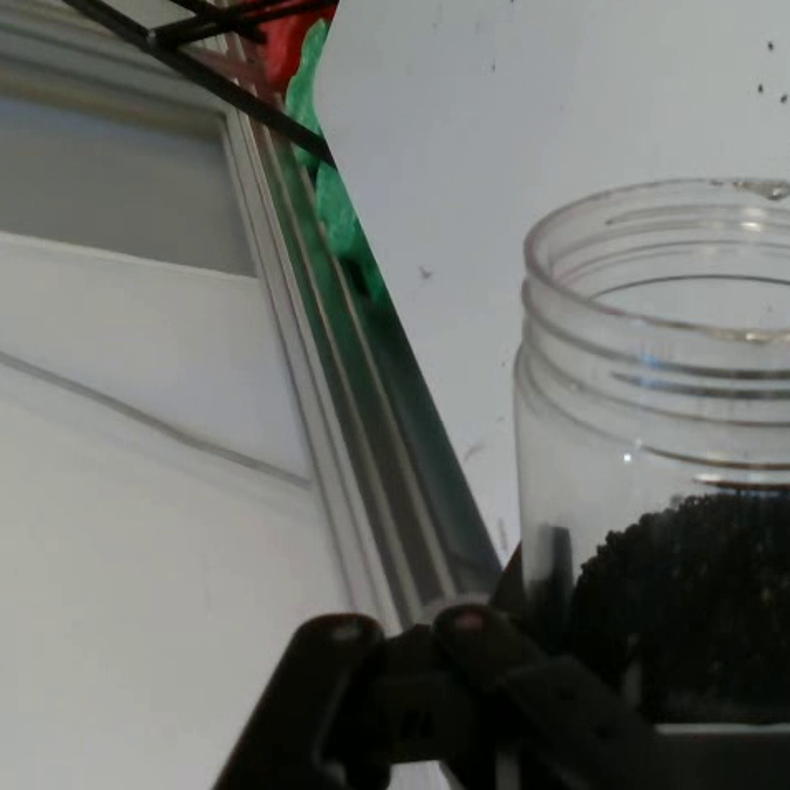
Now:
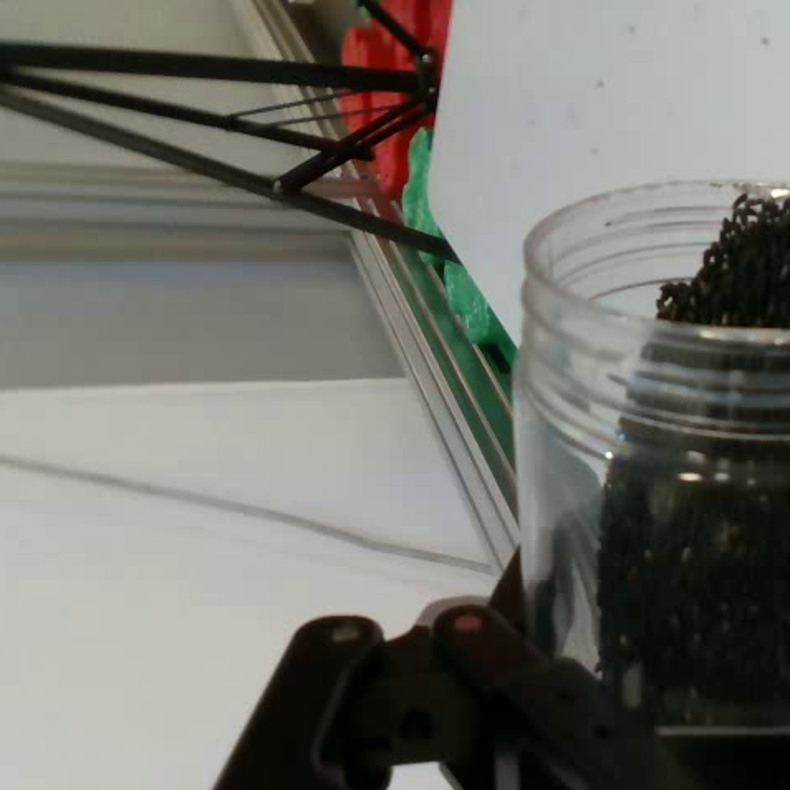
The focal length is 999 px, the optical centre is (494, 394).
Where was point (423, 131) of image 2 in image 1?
[321, 23]
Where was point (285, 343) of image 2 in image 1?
[132, 216]
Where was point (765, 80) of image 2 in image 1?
[676, 24]
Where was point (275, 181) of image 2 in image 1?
[150, 31]
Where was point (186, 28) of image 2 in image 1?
out of view
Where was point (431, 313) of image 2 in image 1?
[295, 216]
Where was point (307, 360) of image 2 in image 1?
[153, 238]
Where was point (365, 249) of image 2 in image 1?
[237, 134]
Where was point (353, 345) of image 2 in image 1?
[206, 233]
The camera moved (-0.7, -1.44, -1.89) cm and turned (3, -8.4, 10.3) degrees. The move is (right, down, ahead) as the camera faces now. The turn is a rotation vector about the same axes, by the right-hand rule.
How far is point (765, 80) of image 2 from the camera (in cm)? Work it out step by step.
Match in image 1: (676, 24)
Lens distortion: small
Without the rotation = (676, 24) rotated by (-3, 8.4, -10.3) degrees = (760, 31)
Disparity in y = 31 - 80 = -49 px
Pixels from centre = 31 - 394 = -363 px
Depth = (focal length * move down - pixels from centre * move ahead) / disparity = (999 * (-1.44) - (-363) * (-1.89)) / (-49) = (-1438.56 - 686.07) / (-49) = -2124.63 / (-49) = 43.4 cm
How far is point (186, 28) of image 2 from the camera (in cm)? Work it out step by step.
Match in image 1: out of view, so can't triangulate
Depth ≈ 168.3 cm
